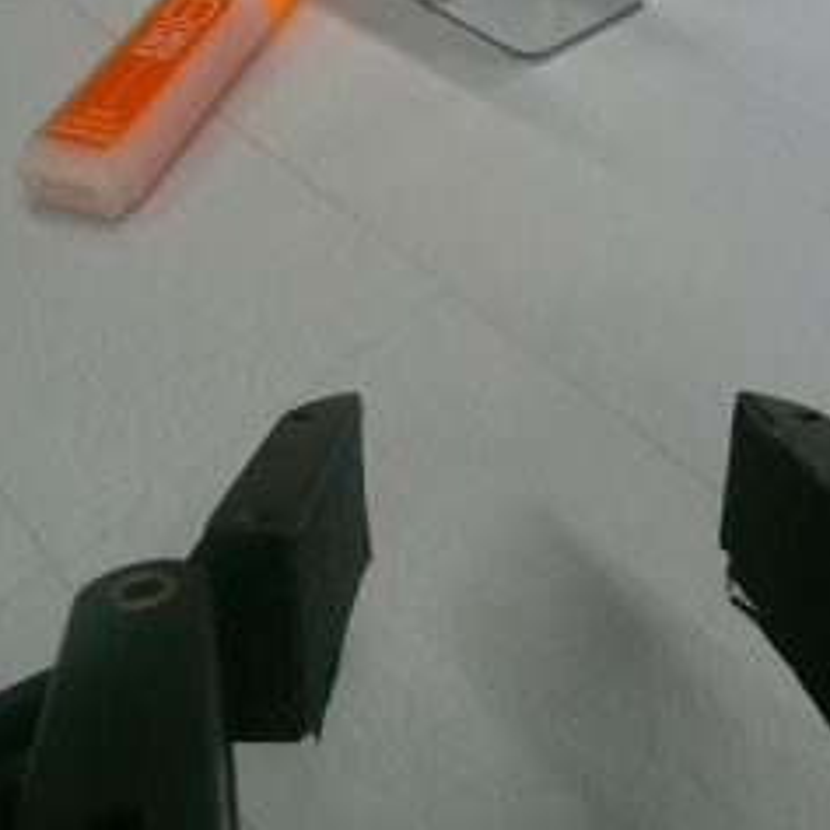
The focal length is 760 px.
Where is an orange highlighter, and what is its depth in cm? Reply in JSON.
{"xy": [159, 82], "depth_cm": 17.9}
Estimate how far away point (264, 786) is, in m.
0.11
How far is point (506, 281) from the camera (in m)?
0.17
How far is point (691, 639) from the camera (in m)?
0.13
